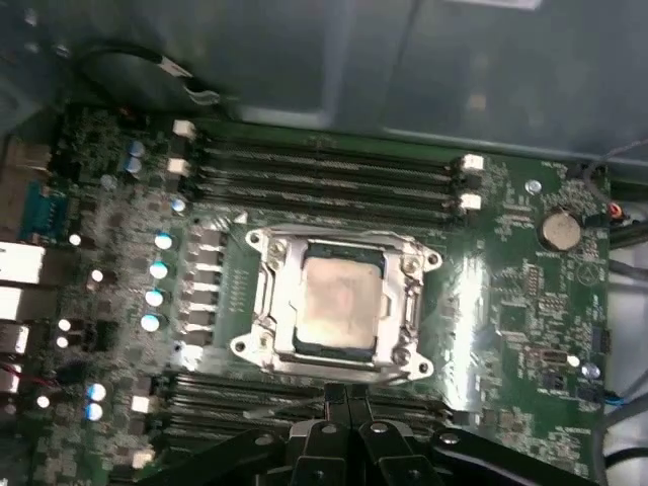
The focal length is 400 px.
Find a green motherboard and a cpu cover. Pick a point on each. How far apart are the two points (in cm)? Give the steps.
Green motherboard: pixel (507, 303), depth ≈ 21.0 cm
Cpu cover: pixel (265, 293), depth ≈ 20.4 cm
Offset in the image plane ≈ 12.6 cm
Depth offset = 21.0 - 20.4 = 0.6 cm
Total distance = √(offset in the image plane² + depth offset²) = √(12.6² + 0.6²) = 12.6 cm
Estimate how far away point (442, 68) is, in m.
0.15
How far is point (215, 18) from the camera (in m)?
0.14
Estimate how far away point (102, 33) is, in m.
0.16
